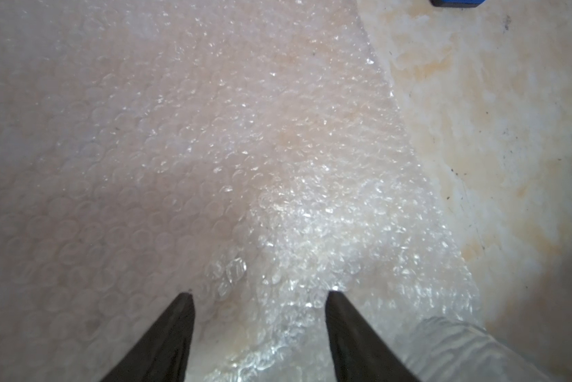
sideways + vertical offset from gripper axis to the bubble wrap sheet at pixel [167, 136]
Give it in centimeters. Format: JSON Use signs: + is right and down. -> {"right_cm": -5.0, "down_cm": -4.8}
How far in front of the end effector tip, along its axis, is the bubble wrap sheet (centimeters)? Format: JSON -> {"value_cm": 5.9}
